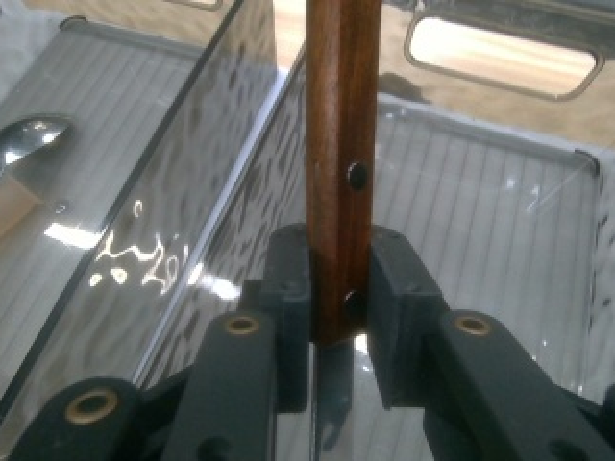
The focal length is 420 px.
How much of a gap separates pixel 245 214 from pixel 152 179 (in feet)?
0.11

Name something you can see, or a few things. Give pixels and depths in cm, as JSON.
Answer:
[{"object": "wooden-handled utensil", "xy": [337, 145], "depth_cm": 8.3}]

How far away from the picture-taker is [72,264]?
0.20 meters

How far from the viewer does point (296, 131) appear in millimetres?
182

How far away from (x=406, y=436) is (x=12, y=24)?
0.993ft

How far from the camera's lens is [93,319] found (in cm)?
13.4

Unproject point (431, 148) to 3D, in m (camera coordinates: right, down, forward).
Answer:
(0.068, -0.045, 0.232)

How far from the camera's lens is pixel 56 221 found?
0.21 meters

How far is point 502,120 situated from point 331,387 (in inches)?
7.75

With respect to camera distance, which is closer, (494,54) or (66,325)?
(66,325)

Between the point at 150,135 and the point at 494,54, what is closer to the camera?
the point at 494,54

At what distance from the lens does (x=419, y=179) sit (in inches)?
8.80

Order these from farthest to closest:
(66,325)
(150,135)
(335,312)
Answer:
(150,135), (66,325), (335,312)

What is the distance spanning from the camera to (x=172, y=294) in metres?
0.19

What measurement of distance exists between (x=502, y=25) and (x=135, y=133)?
192 mm

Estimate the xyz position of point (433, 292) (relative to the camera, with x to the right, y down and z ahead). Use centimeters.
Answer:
(2.2, 1.1, 7.4)

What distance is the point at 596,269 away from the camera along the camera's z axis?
0.20 metres

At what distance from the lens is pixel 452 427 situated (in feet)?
0.21
